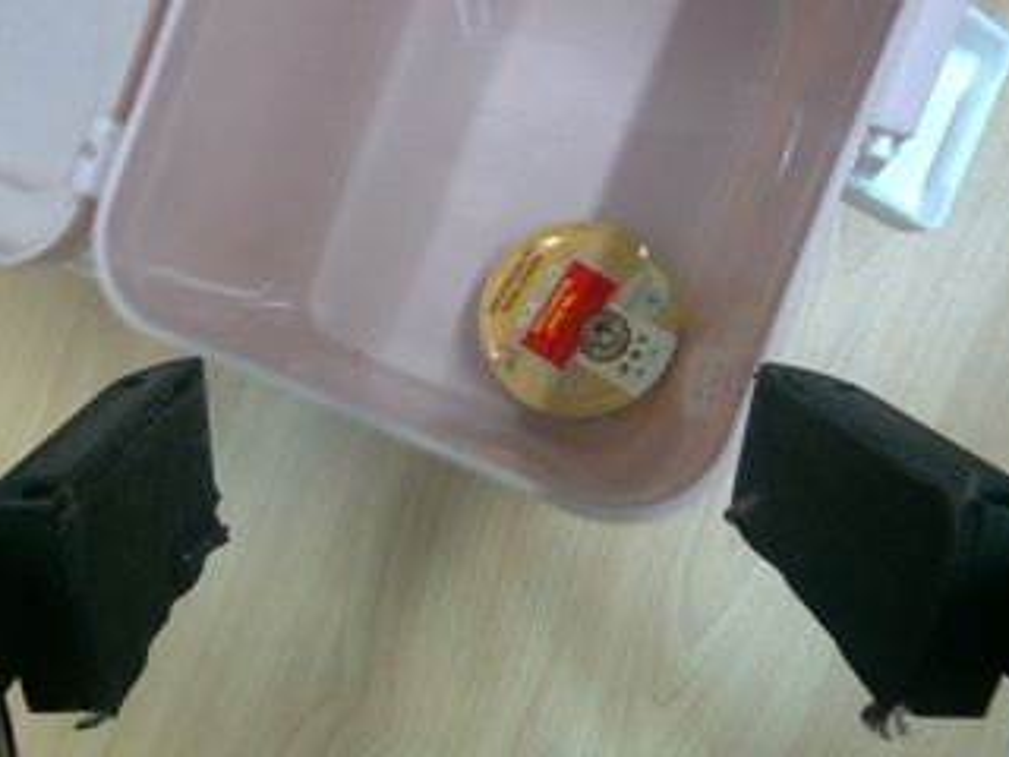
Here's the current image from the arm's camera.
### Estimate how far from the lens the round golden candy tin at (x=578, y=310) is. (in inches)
10.1 in

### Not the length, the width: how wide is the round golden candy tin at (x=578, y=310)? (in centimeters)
7.0 cm

